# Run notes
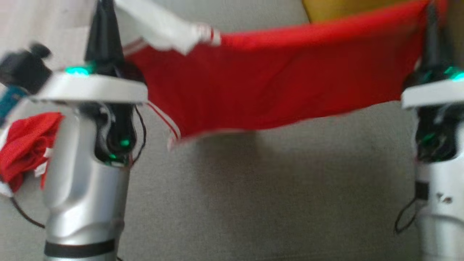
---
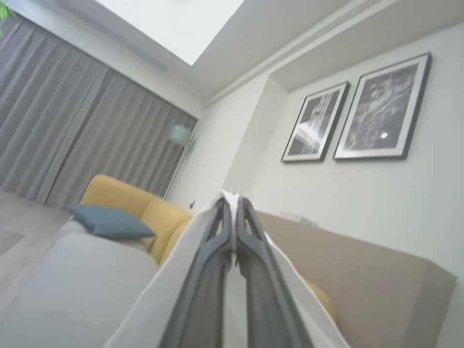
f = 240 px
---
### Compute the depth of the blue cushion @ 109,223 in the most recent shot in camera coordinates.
1.53m

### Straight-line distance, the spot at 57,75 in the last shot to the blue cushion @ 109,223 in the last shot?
2.69m

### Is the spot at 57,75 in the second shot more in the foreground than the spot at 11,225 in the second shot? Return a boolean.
false

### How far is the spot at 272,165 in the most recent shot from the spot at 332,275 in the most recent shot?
1.27m

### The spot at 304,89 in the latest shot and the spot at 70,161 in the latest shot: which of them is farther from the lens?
the spot at 70,161 in the latest shot

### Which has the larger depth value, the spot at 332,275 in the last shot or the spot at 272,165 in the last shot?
the spot at 272,165 in the last shot

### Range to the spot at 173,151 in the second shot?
3.81m

